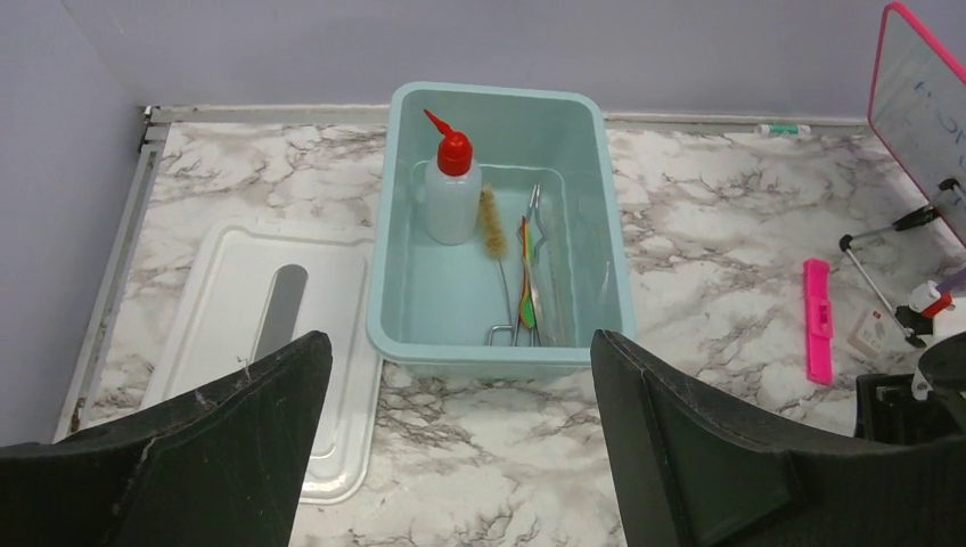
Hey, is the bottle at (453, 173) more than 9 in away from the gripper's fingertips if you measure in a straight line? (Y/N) Y
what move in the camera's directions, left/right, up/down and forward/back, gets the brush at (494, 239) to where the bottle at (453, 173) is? 2 in to the left; 2 in up; 4 in back
